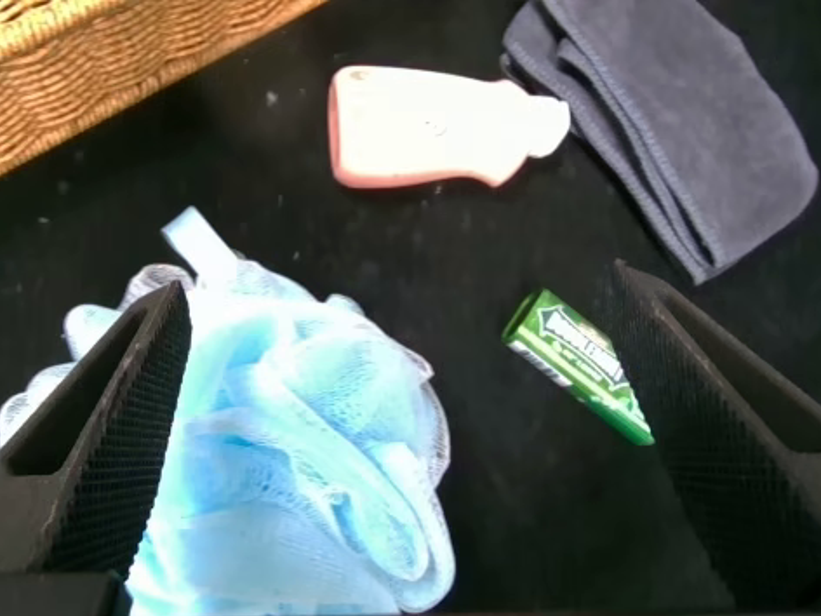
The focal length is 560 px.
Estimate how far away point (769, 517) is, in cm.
7.4
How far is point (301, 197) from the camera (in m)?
0.26
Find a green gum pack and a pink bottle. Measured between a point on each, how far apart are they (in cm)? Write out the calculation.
Green gum pack: pixel (554, 338), depth ≈ 24.8 cm
Pink bottle: pixel (425, 127), depth ≈ 24.7 cm
Difference in the image plane ≈ 10.9 cm
Depth difference = 24.8 - 24.7 = 0.1 cm
Distance = √(difference in the image plane² + depth difference²) = √(10.9² + 0.1²) = 10.9 cm
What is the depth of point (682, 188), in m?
0.26
